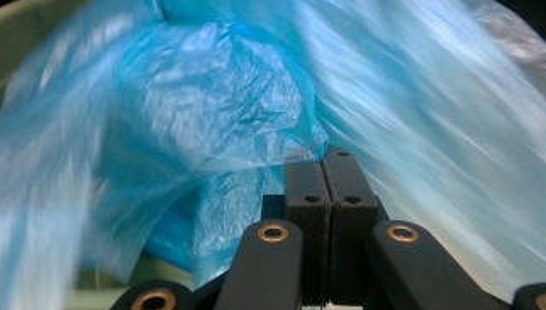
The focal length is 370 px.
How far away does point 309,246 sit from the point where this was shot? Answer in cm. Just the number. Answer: 7.9
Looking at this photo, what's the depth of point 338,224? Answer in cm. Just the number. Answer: 7.7
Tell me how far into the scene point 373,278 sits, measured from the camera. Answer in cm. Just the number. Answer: 7.1
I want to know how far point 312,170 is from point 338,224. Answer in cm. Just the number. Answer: 2.0
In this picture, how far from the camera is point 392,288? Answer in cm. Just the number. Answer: 6.0
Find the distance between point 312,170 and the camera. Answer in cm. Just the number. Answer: 9.4
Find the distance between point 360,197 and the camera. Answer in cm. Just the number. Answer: 7.9
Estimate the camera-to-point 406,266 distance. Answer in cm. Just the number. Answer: 6.1
